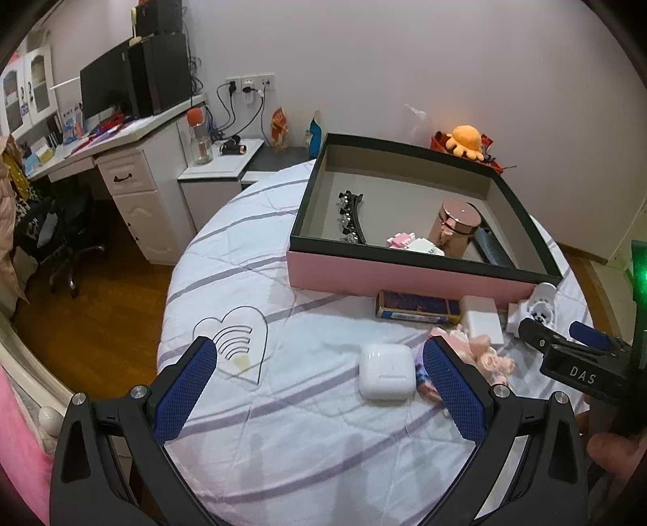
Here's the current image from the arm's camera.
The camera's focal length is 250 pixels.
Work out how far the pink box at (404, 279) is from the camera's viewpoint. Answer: 19.5 cm
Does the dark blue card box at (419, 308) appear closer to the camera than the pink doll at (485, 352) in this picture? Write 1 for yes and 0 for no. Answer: 0
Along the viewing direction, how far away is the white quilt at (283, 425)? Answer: 14.4 cm
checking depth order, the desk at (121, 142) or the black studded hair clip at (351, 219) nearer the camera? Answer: the black studded hair clip
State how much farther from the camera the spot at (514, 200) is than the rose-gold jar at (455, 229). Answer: 4.1 cm
